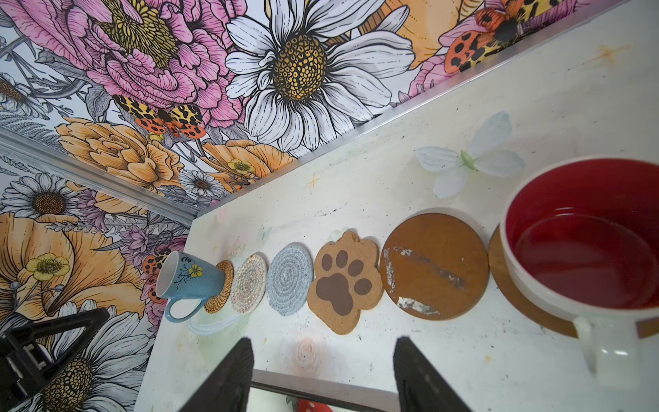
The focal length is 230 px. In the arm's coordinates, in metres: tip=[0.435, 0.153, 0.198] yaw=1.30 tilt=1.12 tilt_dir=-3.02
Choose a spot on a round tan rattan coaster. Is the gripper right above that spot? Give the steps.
Round tan rattan coaster: at (559, 325)
Going straight down, the gripper lands at: (440, 353)
Offset right in the image ≈ 0.093 m
Offset up in the image ≈ 0.016 m
Image right, in the arm's axes = (cos(yaw), sin(yaw)) = (cos(1.30), sin(1.30)) = (0.267, 0.964)
Image up, in the arm's axes = (-sin(yaw), cos(yaw)) = (-0.964, 0.267)
Move = offset right × image right + offset up × image up = 0.093 × (0.267, 0.964) + 0.016 × (-0.964, 0.267) = (0.009, 0.094) m
Target = tip + move = (0.435, 0.153) + (0.009, 0.094) = (0.444, 0.247) m
Length of the move = √(0.009² + 0.094²) = 0.094 m
Lined up (within 0.02 m)? 0.094 ≥ 0.02, so no
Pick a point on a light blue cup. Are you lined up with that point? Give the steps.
Light blue cup: at (188, 278)
Going straight down, the gripper lands at: (440, 353)
Offset right in the image ≈ -0.391 m
Offset up in the image ≈ 0.121 m
Image right, in the arm's axes = (cos(yaw), sin(yaw)) = (cos(1.30), sin(1.30)) = (0.267, 0.964)
Image up, in the arm's axes = (-sin(yaw), cos(yaw)) = (-0.964, 0.267)
Move = offset right × image right + offset up × image up = -0.391 × (0.267, 0.964) + 0.121 × (-0.964, 0.267) = (-0.221, -0.345) m
Target = tip + move = (0.435, 0.153) + (-0.221, -0.345) = (0.214, -0.192) m
Length of the move = √((-0.221)² + (-0.345)²) = 0.410 m
Lined up (within 0.02 m)? 0.410 ≥ 0.02, so no
